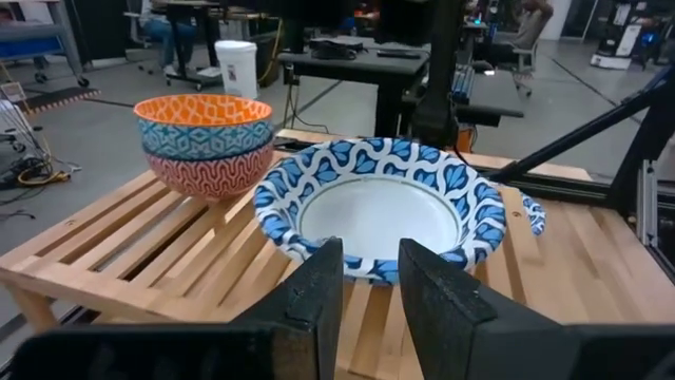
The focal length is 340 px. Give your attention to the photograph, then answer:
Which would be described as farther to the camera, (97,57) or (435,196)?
(97,57)

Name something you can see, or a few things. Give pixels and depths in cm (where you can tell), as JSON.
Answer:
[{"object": "orange bowl", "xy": [203, 121]}, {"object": "wide blue-rimmed bowl", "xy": [382, 207], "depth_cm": 29.4}]

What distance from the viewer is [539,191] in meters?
0.689

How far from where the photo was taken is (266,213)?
0.753 feet

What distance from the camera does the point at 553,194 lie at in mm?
686

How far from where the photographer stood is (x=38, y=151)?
2.635m

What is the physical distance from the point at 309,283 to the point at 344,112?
11.597 feet

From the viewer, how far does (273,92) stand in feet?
13.162

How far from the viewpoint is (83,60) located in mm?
4425

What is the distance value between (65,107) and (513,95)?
14.122ft

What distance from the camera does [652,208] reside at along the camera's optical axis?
604 mm

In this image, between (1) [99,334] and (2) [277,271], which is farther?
(2) [277,271]

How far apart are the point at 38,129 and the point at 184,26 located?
2.115 metres

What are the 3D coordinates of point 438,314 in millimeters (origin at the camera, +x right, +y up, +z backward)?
(21, -26, -73)

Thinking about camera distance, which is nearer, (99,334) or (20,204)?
(99,334)

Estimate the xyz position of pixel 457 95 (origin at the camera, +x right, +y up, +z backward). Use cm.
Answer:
(37.3, 31.3, -108.7)

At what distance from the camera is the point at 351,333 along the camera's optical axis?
20.9cm

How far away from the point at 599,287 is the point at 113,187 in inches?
103.88
